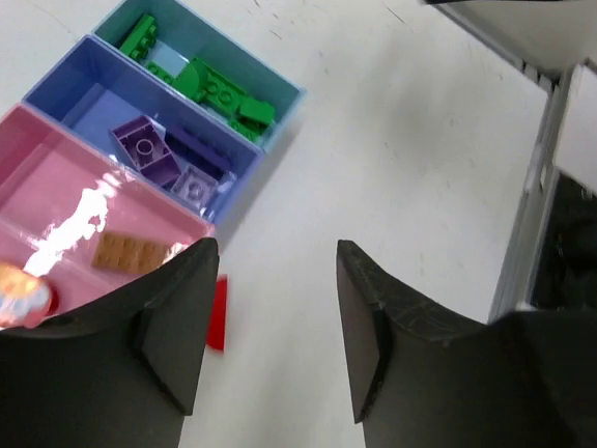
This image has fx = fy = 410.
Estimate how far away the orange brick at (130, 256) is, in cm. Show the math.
True size ~ 3.2 cm
Opposite edges: (127, 274), (135, 237)
Size in pixels = sqrt((135 - 127)**2 + (274 - 237)**2) = 38 px
Depth = focal length * true size / size in pixels = 410 * 3.2 / 38 = 34.5 cm
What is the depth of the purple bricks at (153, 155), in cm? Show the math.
True size ~ 6.3 cm
Opposite edges: (129, 121), (173, 184)
Size in pixels = sqrt((173 - 129)**2 + (184 - 121)**2) = 77 px
Depth = focal length * true size / size in pixels = 410 * 6.3 / 77 = 33.5 cm
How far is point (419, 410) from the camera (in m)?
0.06
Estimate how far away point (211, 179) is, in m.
0.38
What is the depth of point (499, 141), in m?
0.53
